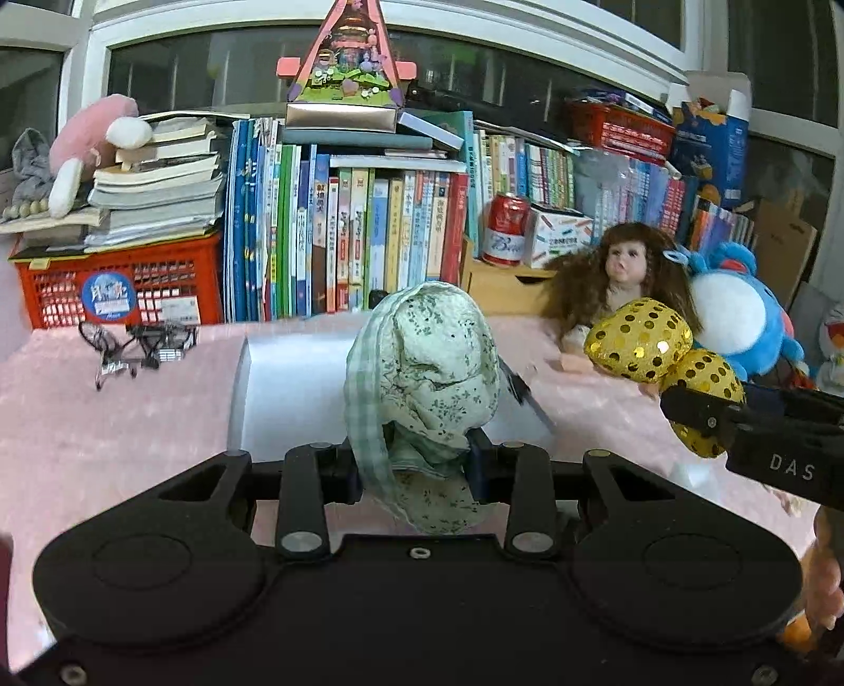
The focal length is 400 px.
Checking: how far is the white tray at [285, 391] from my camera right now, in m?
0.417 m
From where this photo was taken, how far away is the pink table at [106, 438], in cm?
29.9 cm
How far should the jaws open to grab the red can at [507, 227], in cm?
6.1 cm
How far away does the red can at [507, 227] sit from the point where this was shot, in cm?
58.5 cm
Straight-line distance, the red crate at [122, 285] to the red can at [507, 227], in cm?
59.1 cm
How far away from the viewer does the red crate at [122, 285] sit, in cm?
45.3 cm
